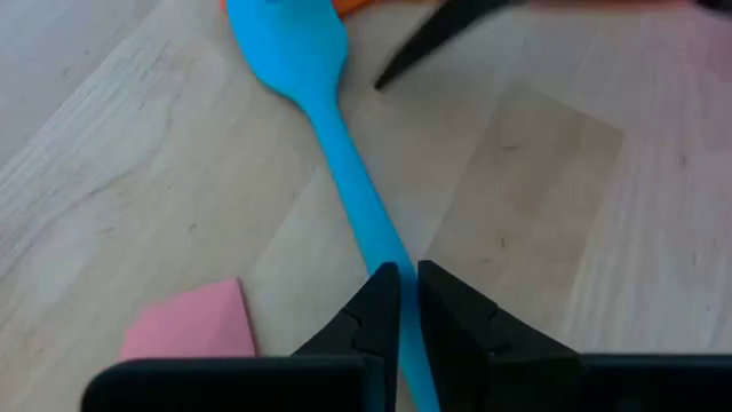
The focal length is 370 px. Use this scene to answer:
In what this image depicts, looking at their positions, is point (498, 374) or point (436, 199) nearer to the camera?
point (498, 374)

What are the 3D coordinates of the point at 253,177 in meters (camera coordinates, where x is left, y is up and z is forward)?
(0.037, 0.010, 0.119)

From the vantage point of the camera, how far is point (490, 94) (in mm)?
132

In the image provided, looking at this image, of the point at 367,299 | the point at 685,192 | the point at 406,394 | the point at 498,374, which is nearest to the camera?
the point at 498,374

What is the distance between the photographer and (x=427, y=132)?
0.416 ft

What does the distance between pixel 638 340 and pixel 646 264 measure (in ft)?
0.077

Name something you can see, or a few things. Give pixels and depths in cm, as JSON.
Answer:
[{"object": "blue spatula", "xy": [332, 137], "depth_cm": 12.1}, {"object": "pink spatula", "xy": [195, 326], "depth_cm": 10.5}]

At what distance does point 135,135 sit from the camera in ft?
0.402

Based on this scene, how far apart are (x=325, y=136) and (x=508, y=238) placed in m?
0.067

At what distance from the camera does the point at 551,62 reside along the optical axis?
0.448ft

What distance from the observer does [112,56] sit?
13.1 centimetres

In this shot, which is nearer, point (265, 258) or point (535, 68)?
point (265, 258)

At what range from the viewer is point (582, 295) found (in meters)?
0.112

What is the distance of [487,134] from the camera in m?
0.127

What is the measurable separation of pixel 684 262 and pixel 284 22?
0.156m

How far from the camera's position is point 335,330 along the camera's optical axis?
0.217 feet

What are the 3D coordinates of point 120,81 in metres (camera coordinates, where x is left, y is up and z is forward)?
(0.087, 0.045, 0.128)

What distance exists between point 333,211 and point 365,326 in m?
0.055
